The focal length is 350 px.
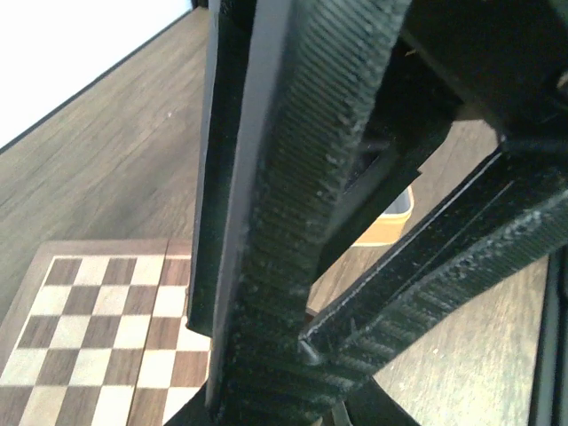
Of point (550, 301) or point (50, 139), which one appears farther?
point (50, 139)

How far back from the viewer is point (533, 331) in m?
0.337

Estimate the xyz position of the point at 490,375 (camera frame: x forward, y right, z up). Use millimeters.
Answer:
(316, 186, -147)

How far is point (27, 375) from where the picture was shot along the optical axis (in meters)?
0.300

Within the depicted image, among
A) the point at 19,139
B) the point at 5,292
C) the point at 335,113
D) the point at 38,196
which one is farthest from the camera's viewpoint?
the point at 19,139

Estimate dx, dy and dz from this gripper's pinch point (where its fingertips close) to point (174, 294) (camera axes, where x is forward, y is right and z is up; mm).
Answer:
(245, -111, -42)

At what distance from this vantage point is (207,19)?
27.52 inches

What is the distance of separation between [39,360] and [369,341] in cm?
36.4

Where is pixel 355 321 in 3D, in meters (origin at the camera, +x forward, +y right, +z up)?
(0.051, 0.010, -0.015)

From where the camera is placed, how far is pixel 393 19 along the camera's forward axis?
0.033m

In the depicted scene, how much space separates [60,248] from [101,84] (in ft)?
1.110

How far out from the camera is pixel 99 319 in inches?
12.87

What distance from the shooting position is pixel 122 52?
2.153ft

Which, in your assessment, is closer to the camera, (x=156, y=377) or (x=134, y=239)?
(x=156, y=377)

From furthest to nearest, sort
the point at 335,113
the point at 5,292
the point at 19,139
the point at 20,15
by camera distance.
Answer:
the point at 19,139
the point at 20,15
the point at 5,292
the point at 335,113

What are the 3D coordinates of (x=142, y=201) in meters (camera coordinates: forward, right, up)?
(0.438, -0.183, 0.018)

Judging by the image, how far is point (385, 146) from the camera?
0.089 meters

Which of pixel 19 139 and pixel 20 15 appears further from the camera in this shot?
pixel 19 139

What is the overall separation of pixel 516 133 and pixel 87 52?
2.340ft

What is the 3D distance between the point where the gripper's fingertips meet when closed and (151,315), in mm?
274

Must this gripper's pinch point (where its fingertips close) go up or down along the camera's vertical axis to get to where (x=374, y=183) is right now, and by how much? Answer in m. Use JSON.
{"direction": "up", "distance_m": 0.043}

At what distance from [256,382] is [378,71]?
42 mm

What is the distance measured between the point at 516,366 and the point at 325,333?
359 millimetres

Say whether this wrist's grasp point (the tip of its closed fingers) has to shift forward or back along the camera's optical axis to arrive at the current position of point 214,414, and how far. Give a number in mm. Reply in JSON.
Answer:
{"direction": "back", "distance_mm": 44}

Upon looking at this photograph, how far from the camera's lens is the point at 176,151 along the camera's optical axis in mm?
488

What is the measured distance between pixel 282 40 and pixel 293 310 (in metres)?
0.031

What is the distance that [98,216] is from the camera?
42.7 centimetres
